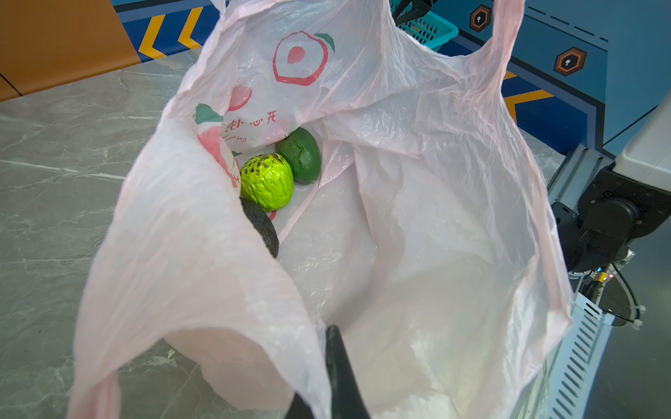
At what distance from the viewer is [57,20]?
1.318 ft

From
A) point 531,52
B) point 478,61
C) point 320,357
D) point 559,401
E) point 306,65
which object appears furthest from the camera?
point 531,52

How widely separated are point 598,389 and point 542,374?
6.5cm

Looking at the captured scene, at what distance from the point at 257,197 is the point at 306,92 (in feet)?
0.44

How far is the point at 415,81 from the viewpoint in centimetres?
20.9

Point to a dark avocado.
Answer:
(261, 226)

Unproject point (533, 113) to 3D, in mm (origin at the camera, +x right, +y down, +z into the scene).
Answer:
(471, -195, 535)

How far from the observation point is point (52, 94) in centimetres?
41.3

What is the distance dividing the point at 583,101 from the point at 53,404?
88.7cm

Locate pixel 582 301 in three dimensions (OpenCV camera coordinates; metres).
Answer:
(0.351, 0.124, 0.323)

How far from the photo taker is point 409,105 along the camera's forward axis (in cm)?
22.5

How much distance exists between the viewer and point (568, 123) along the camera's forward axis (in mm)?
501

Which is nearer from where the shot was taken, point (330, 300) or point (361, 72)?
point (361, 72)

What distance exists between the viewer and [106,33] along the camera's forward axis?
0.45 meters

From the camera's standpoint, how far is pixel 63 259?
280mm

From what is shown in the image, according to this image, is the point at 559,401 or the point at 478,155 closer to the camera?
the point at 478,155

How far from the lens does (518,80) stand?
0.53 metres

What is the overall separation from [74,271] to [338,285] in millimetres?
311
